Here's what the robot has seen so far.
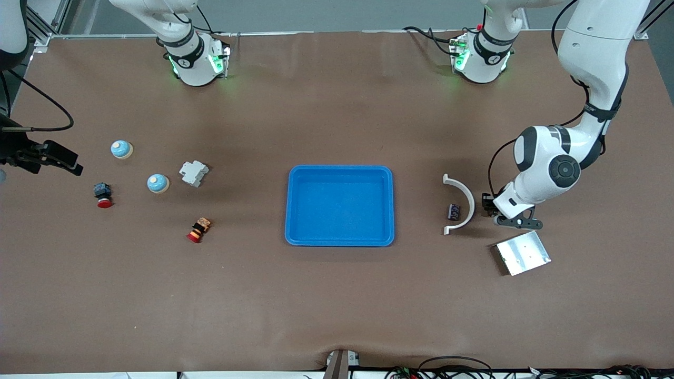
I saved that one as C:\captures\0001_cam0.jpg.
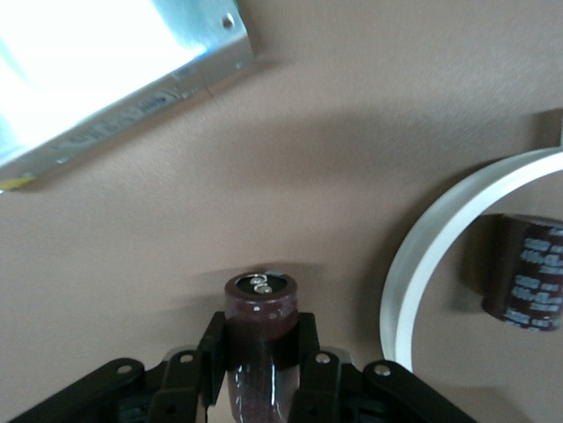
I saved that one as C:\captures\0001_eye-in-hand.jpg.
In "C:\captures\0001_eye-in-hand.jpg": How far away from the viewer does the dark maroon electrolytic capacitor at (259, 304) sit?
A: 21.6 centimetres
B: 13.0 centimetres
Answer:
B
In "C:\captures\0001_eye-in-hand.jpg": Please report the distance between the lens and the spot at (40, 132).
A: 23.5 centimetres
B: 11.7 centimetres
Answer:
B
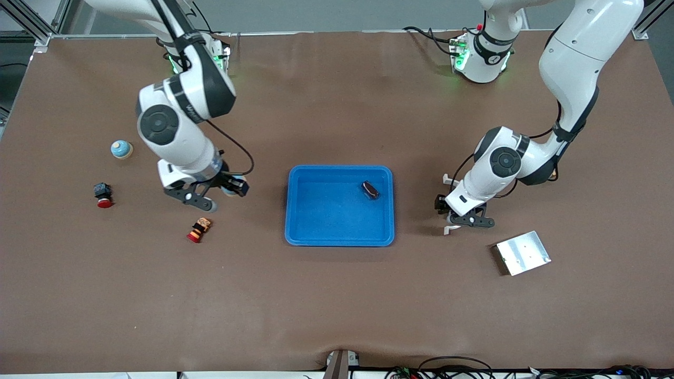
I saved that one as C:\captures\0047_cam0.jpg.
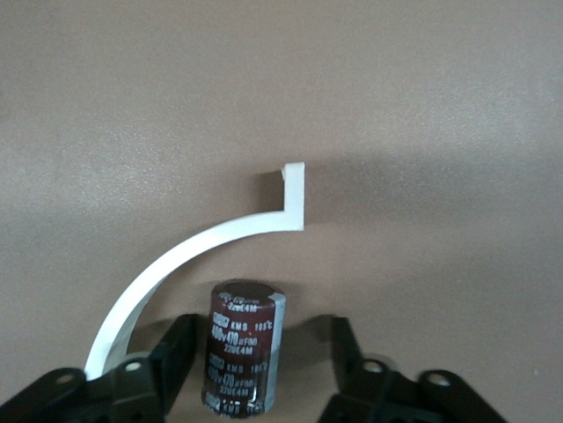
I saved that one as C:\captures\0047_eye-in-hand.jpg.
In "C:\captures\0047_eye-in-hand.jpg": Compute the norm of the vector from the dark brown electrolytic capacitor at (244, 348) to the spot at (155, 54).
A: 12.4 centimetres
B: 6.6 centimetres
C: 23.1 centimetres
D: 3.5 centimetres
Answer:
A
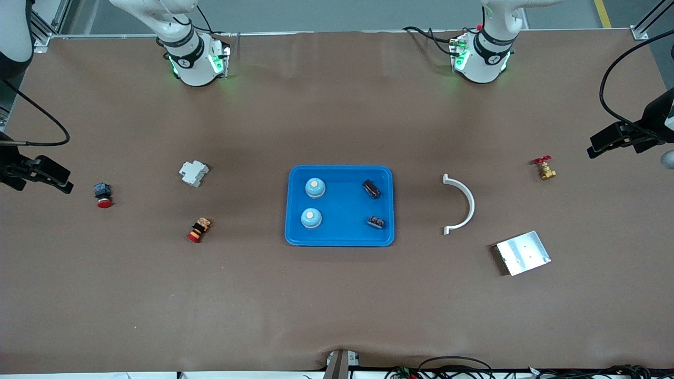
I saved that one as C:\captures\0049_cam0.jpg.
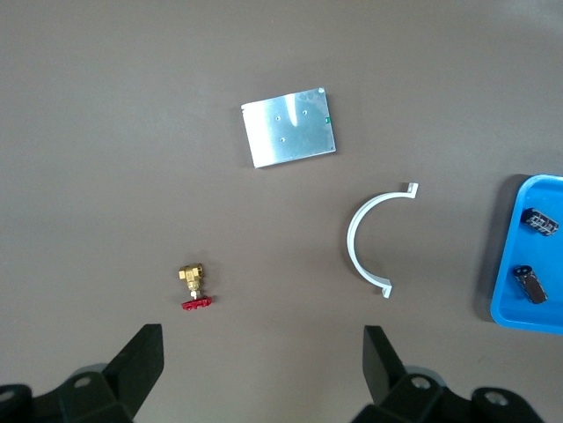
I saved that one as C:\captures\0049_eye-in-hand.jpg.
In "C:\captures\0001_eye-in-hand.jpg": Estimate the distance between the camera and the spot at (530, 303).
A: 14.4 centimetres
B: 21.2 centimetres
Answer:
A
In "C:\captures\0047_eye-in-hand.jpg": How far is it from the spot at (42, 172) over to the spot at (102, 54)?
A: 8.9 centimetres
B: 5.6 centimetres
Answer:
B
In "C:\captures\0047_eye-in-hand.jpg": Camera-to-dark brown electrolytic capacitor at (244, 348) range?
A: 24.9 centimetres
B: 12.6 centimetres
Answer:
B
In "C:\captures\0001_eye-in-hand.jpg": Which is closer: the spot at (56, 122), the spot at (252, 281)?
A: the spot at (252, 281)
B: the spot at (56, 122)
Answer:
B
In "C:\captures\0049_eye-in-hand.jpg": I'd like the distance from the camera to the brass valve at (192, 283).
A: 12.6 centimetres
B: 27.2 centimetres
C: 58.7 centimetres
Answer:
C
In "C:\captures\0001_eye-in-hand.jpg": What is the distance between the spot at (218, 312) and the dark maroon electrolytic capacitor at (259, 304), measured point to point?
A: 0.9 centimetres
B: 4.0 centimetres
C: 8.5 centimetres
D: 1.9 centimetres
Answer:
B
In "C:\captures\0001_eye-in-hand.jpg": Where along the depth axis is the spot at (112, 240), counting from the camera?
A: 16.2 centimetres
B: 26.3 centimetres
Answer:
A
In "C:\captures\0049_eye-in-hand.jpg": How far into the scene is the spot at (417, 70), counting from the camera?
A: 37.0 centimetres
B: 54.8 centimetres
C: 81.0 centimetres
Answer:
B
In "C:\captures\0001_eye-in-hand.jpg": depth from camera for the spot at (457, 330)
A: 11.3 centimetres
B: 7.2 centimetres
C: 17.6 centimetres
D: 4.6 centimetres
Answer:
C
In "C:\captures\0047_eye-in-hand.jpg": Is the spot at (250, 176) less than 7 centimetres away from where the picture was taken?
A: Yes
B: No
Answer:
B
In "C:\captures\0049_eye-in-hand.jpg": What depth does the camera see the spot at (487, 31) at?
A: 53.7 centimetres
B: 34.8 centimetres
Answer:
A
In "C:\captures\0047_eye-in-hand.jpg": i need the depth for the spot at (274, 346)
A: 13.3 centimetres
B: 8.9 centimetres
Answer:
A
